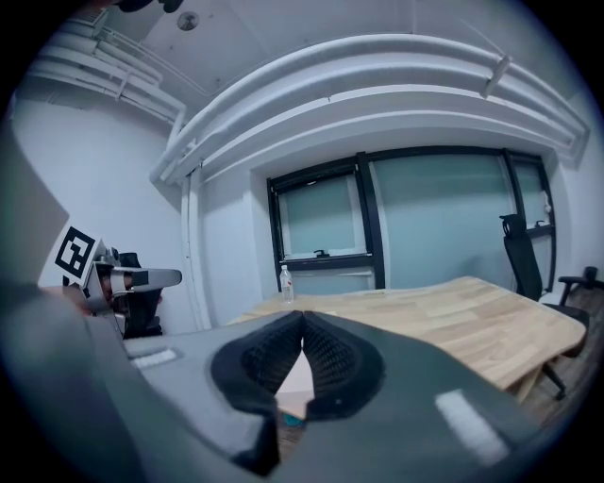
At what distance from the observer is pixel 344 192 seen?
3.961 feet

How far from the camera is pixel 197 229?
4.092ft

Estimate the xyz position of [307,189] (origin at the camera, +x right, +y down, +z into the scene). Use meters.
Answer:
(0.044, -0.509, 1.333)

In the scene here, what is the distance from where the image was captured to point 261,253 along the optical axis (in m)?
1.210

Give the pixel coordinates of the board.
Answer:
(296, 378)

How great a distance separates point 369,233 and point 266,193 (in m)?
1.031

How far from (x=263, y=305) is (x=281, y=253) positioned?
630 mm

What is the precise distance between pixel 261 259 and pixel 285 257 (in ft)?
0.924

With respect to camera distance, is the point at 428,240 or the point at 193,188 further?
the point at 193,188

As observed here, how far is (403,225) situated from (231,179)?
162.6 centimetres

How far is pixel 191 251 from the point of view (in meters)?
1.201

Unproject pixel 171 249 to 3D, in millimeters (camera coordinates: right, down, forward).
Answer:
(-1538, 93, 1322)

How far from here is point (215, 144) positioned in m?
0.938

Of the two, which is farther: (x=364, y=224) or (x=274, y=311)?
(x=364, y=224)

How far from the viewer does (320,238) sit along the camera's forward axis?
1.307 m

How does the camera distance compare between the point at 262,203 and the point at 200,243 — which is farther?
the point at 200,243

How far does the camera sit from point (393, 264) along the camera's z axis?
3.563 ft

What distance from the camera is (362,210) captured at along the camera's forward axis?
113.3 centimetres
